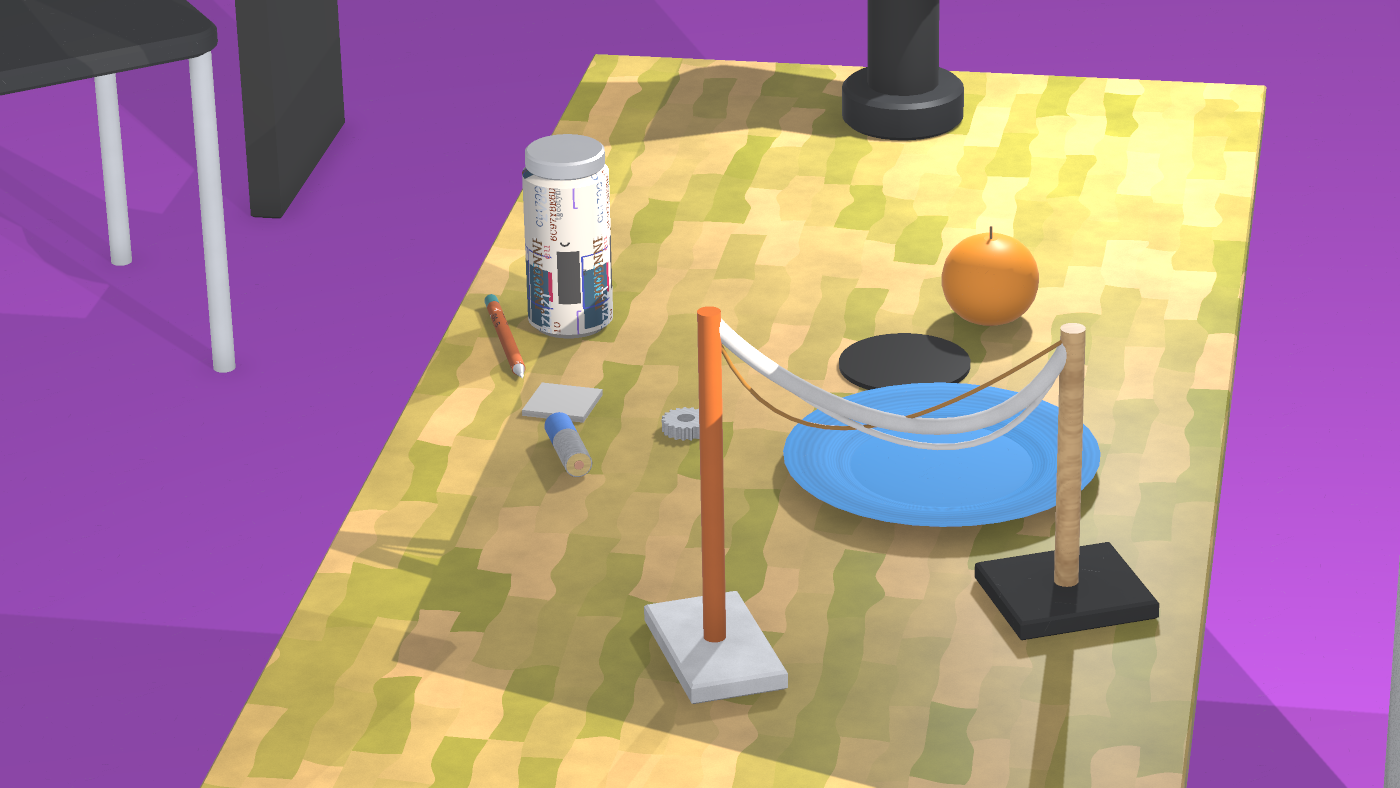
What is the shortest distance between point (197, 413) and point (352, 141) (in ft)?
2.909

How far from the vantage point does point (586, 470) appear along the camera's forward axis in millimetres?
2930

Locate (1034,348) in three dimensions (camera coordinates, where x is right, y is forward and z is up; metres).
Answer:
(0.266, 3.116, 0.036)

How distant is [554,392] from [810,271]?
0.309 meters

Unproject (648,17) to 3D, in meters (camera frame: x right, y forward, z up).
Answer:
(-0.080, 6.105, 0.586)

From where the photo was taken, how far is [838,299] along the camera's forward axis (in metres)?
3.206

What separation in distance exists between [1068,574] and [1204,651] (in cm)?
161.7

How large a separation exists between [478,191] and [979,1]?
3.414 ft

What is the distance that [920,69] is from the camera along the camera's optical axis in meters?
3.501

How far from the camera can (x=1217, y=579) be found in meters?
4.459

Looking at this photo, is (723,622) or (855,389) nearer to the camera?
(723,622)

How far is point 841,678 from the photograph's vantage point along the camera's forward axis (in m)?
2.658

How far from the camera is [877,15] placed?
3486mm

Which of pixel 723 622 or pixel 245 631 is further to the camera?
pixel 245 631

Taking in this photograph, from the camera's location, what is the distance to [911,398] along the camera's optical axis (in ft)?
9.885

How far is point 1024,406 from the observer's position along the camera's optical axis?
104.98 inches

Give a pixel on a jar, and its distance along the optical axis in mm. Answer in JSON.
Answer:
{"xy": [567, 236], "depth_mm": 3102}

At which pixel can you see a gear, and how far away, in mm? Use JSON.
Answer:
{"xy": [681, 423], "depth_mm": 2985}

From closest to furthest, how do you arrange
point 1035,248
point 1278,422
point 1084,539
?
point 1084,539 < point 1035,248 < point 1278,422
